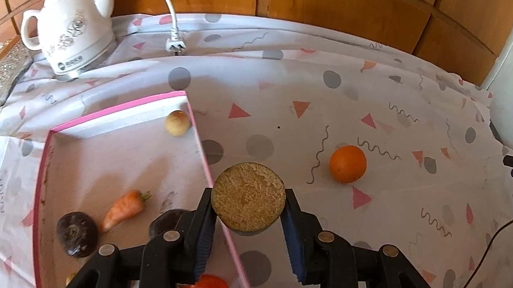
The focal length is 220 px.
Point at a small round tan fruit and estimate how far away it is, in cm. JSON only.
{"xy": [178, 124], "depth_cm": 21.4}
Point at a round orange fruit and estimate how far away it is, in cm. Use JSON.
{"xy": [347, 164], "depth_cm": 19.7}
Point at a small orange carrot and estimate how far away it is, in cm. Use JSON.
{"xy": [127, 206], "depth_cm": 15.8}
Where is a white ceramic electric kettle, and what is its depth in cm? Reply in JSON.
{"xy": [87, 19], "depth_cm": 25.3}
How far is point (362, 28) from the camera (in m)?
0.378
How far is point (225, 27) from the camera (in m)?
0.376
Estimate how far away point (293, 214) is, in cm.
9.0
